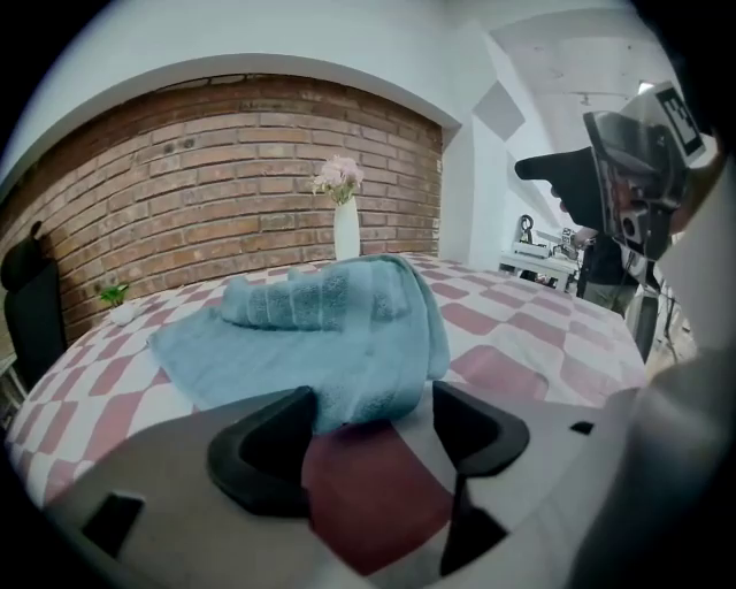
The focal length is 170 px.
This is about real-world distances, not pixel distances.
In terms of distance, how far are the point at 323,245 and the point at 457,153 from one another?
0.80 m

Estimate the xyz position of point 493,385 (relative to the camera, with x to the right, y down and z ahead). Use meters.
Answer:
(0.102, 0.073, 0.117)

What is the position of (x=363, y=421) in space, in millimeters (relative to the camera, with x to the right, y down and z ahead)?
(-4, 73, 89)

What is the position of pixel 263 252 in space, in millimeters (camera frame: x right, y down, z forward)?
(-351, -149, 508)

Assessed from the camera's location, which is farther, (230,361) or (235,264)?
(235,264)

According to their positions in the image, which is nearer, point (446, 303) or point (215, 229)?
point (446, 303)

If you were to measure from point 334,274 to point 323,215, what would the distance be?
19.76 inches

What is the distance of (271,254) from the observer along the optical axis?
52.4 centimetres

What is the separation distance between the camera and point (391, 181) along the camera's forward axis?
651 millimetres

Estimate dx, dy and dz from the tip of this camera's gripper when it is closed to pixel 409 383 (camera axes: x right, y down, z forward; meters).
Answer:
(0.019, 0.006, 0.002)

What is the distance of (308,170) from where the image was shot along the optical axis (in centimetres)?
48.9

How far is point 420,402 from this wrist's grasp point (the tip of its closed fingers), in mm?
36

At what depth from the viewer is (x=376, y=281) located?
18.2 cm

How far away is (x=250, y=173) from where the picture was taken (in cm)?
40.1

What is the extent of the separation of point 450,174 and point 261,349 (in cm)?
103.0

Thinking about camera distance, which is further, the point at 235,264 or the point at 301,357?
the point at 235,264

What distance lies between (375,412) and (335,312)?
0.10m

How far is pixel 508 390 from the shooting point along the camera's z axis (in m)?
0.11

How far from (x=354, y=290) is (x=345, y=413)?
0.11m

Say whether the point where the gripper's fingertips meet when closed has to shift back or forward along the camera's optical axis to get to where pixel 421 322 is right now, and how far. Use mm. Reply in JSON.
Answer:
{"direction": "forward", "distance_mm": 49}

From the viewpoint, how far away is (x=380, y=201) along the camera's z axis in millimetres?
660

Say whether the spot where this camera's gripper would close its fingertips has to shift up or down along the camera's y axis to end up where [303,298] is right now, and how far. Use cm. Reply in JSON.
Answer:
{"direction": "up", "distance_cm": 5.3}

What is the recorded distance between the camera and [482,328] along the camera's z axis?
0.647ft

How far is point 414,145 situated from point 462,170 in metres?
0.26

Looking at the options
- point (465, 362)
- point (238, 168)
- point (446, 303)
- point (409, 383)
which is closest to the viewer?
point (409, 383)

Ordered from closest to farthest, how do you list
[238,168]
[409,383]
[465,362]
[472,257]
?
[409,383] < [465,362] < [238,168] < [472,257]

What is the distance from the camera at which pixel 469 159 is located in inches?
24.30
